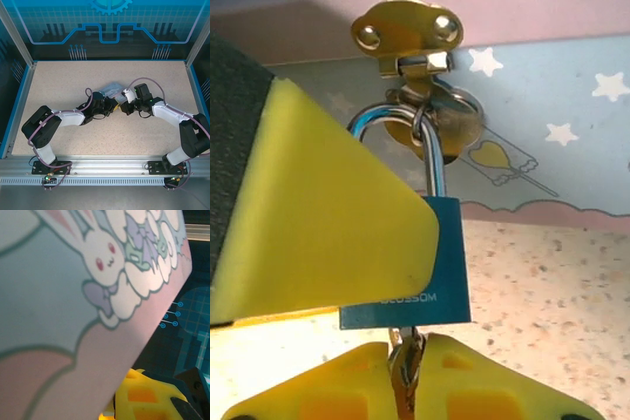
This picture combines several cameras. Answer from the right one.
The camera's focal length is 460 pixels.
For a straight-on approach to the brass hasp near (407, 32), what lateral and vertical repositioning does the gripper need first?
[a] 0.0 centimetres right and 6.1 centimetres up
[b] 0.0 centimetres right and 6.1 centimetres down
[a]
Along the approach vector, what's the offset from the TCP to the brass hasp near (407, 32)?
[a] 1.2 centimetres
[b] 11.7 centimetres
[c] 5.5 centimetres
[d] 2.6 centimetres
[d]
